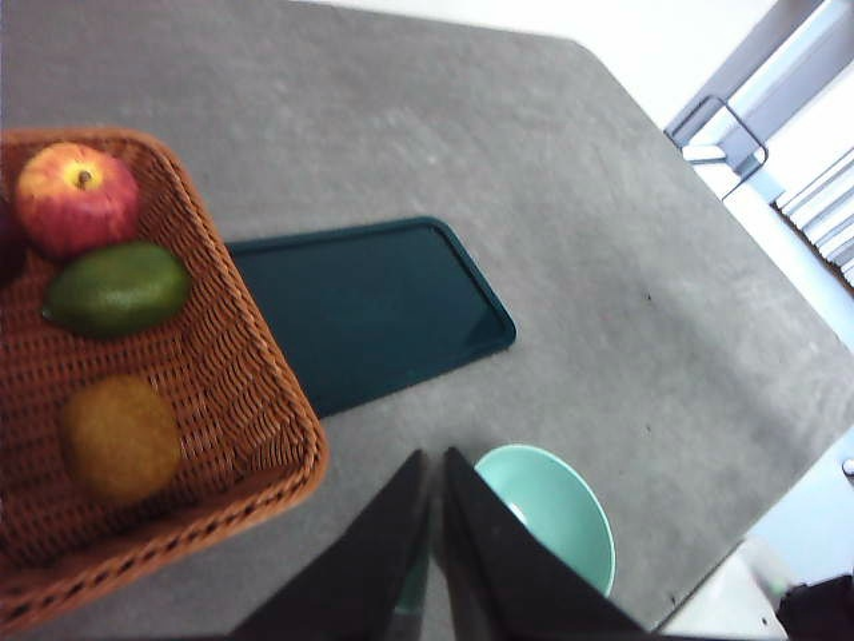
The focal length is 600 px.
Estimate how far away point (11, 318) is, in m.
0.373
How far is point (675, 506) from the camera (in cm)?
55.4
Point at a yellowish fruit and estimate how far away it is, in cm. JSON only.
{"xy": [119, 440], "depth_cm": 32.1}
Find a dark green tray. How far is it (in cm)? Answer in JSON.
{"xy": [368, 309], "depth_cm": 51.4}
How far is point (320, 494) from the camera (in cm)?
40.7
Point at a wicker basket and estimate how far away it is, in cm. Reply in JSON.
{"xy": [255, 387], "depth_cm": 37.9}
